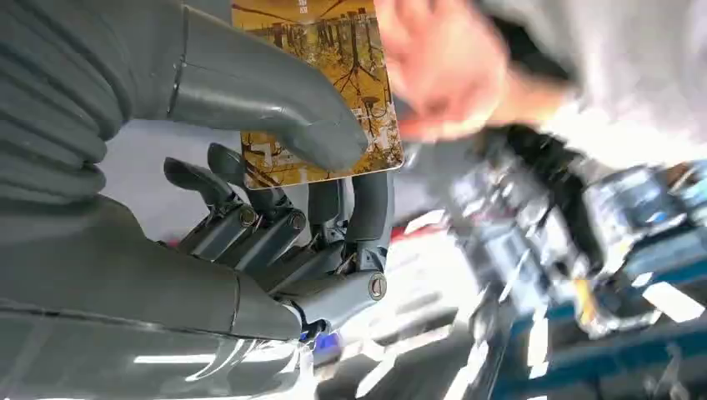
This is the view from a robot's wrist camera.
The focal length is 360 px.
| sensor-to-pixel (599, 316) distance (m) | 1.6 |
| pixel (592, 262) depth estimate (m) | 1.6 |
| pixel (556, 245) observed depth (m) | 1.5 |
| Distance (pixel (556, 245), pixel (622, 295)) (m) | 0.5 |
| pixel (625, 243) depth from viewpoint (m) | 1.6 |
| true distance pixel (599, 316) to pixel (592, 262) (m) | 0.3 |
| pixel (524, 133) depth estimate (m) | 1.7 |
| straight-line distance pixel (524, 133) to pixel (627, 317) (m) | 0.9 |
